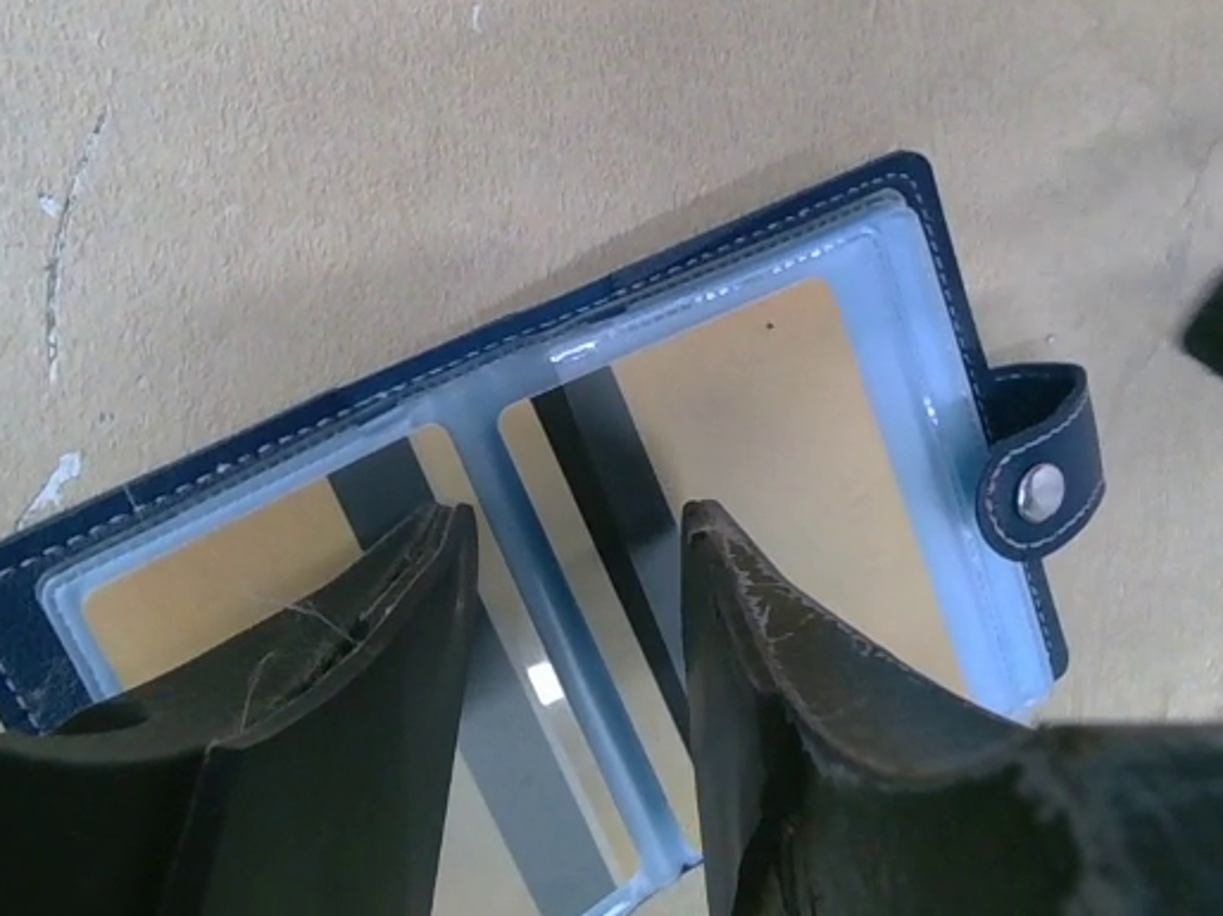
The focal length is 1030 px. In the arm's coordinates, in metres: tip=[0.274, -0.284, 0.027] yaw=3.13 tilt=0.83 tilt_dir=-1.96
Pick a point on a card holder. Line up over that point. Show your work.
Card holder: at (762, 379)
Where the gripper would land: (547, 509)
Offset right in the image ≈ 0.036 m
Offset up in the image ≈ 0.019 m
Image right, in the arm's axes = (cos(yaw), sin(yaw)) = (cos(3.13), sin(3.13)) = (-1.000, 0.012)
Image up, in the arm's axes = (-sin(yaw), cos(yaw)) = (-0.012, -1.000)
Move = offset right × image right + offset up × image up = 0.036 × (-1.000, 0.012) + 0.019 × (-0.012, -1.000) = (-0.036, -0.019) m
New position = tip + move = (0.274, -0.284) + (-0.036, -0.019) = (0.238, -0.303) m
Length of the move = √((-0.036)² + (-0.019)²) = 0.041 m
Lined up to begin with (within 0.02 m)? 0.041 ≥ 0.02, so no
